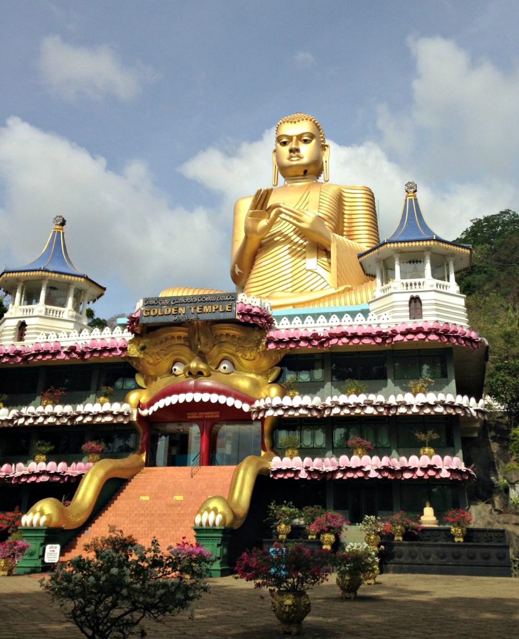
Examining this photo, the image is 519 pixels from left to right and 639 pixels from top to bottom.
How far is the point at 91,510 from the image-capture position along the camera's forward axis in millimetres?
21531

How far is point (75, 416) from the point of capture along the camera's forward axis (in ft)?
86.0

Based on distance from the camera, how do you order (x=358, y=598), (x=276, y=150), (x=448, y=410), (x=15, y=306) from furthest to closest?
(x=276, y=150), (x=15, y=306), (x=448, y=410), (x=358, y=598)

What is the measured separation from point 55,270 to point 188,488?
1409cm

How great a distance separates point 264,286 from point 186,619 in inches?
900

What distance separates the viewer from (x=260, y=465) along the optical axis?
23.0 meters

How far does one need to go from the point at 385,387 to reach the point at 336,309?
15.3 feet

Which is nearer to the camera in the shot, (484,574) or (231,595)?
(231,595)

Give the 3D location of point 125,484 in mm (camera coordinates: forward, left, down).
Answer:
(24266, 5172, 6377)

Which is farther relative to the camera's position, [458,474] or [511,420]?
[511,420]

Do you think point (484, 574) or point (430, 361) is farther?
point (430, 361)

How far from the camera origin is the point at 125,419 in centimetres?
2575

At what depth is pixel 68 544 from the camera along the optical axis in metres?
20.6

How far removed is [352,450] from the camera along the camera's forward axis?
24750mm

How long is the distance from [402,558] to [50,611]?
1196 centimetres

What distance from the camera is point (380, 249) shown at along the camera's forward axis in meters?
27.2

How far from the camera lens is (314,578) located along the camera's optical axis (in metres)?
10.0

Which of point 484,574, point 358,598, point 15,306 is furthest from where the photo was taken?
point 15,306

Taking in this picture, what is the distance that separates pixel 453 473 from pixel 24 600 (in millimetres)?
14857

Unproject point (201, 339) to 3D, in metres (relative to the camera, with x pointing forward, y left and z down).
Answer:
(25.75, 2.37, 0.83)

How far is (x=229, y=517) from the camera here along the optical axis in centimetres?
1902

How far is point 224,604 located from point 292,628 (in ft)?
11.5

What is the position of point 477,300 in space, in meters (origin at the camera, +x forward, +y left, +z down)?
(50.25, -17.45, -1.52)
